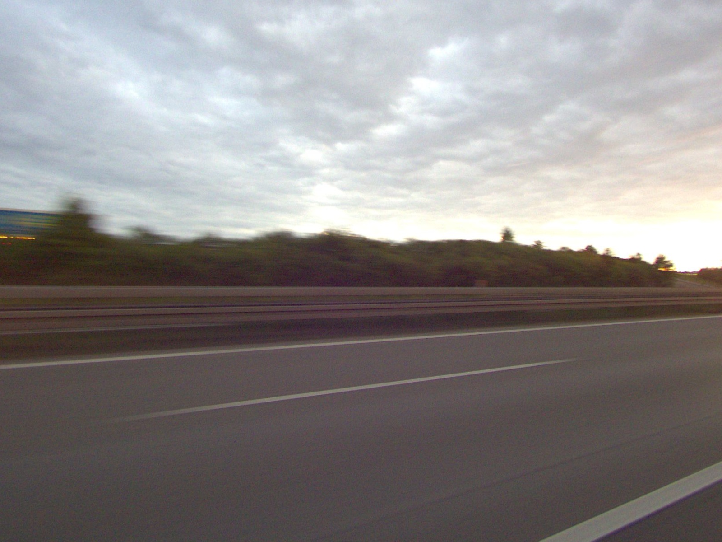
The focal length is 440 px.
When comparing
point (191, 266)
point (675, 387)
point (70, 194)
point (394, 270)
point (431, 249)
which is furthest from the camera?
point (431, 249)

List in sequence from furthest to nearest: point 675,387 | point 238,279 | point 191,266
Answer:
point 238,279 → point 191,266 → point 675,387

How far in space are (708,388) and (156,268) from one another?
1359 inches

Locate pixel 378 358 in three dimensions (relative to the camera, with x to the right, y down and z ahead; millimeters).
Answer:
(330, 1552, 8198)

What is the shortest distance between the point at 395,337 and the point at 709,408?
21.6 ft

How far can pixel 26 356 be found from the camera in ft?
24.5

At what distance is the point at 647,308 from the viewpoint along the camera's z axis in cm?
2182

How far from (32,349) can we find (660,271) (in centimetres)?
9166

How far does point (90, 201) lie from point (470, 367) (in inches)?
1287

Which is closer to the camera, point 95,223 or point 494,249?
point 95,223

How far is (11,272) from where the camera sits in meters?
32.2

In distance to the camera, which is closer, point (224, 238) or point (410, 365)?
point (410, 365)

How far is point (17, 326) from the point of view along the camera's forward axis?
7616 mm

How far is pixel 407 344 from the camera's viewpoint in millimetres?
10103

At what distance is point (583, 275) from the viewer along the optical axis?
65277mm

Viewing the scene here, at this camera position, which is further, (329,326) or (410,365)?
(329,326)

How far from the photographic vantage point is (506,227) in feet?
233

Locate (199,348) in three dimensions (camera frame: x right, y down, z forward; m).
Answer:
(-3.23, 1.49, 8.82)

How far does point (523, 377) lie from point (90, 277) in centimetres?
3129

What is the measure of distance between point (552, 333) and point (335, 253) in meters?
34.0

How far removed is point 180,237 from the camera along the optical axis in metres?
39.6

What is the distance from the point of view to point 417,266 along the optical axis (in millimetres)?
49154

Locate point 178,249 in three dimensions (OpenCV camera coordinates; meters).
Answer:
(-15.31, -1.74, 36.87)
